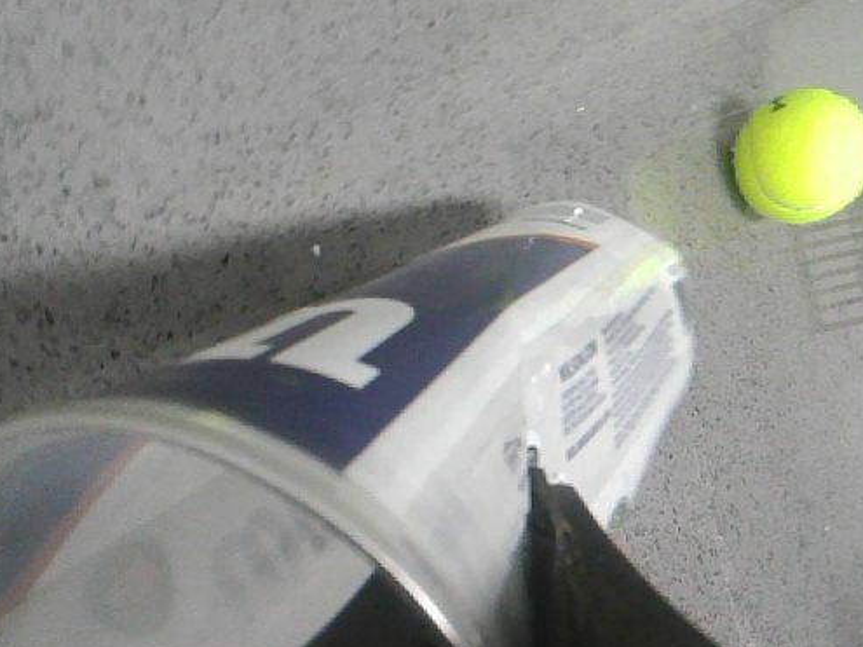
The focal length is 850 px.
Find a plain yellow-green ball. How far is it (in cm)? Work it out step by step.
Pixel: (806, 150)
Edges: (804, 88), (804, 222)
Apparent size = 222 - 88 = 134 px
Physical size ≈ 6.5 cm
Depth = focal length * physical size / apparent size = 850 * 6.5 / 134 = 41.2 cm
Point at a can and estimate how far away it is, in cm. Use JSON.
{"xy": [147, 543], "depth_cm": 14.0}
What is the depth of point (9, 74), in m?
0.18
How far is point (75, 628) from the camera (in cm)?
13.5
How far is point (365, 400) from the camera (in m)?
0.10
